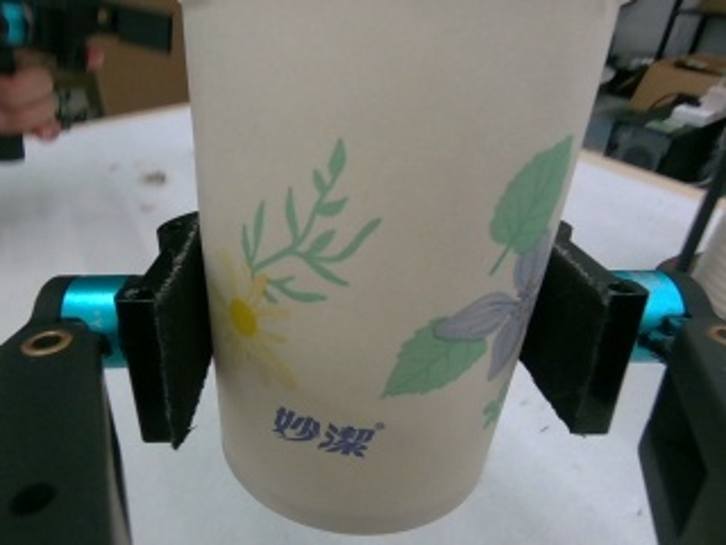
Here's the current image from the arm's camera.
pixel (339, 155) camera distance ... 6.1 centimetres
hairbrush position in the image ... can't see any hairbrush
camera range to pixel (604, 216) ... 37.7 centimetres
straight-line distance the paper cup at (384, 228) to pixel (51, 260) ... 31.9 centimetres
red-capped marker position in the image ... not found
